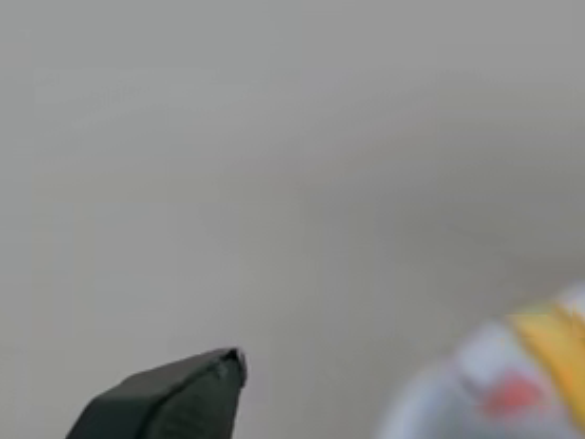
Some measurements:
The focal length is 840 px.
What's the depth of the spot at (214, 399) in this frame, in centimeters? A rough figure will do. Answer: 9 cm
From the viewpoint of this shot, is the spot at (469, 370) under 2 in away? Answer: no
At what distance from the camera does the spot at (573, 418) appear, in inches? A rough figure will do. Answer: 4 in
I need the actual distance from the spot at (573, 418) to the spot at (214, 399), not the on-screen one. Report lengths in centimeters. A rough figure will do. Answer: 5 cm
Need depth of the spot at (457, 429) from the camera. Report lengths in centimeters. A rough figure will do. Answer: 11 cm
